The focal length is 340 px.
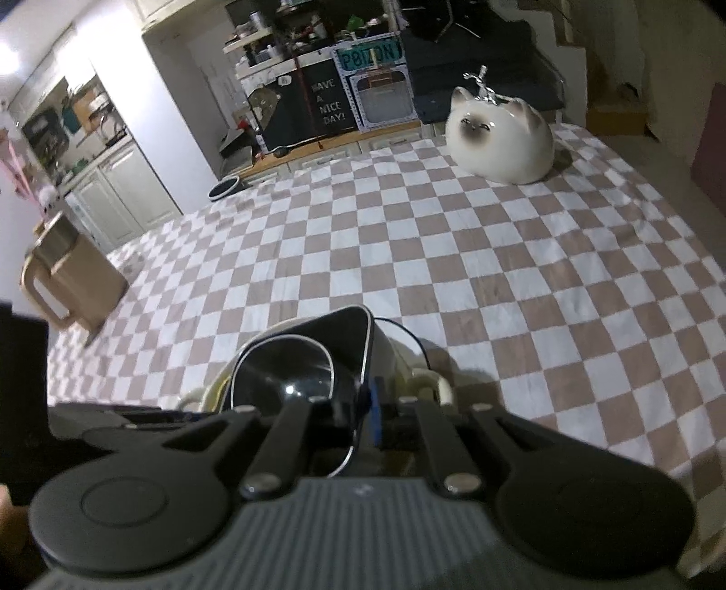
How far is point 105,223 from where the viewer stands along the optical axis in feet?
7.37

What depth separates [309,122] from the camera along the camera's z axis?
6.331 ft

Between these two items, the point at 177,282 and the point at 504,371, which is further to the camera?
the point at 177,282

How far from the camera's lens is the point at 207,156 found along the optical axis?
200.3 cm

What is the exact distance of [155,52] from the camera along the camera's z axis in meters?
1.37

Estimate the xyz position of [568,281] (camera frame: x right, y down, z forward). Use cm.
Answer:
(21.3, -2.7, 30.4)

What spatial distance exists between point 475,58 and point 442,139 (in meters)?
1.50

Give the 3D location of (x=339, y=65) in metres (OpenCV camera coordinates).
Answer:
(-0.140, -1.416, 1.601)

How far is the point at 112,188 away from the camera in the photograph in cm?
201.7

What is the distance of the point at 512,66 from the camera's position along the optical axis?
146.4cm

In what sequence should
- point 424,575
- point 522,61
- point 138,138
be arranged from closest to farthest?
point 424,575 → point 522,61 → point 138,138

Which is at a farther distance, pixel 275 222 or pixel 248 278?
pixel 275 222

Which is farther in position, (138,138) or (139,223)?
(139,223)

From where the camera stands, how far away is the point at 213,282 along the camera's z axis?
47.5 centimetres

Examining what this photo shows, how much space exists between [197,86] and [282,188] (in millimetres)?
2102

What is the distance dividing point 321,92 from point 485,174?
5.893 feet

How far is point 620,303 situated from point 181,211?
8.884 feet

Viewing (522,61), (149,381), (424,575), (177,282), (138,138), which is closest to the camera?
(424,575)

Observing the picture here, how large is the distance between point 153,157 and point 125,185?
1.337 feet

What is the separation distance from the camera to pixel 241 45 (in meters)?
1.49

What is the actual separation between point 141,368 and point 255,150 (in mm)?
2219

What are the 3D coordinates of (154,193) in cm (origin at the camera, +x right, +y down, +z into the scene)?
(-160.3, -88.0, 213.5)

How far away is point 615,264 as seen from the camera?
0.966 ft
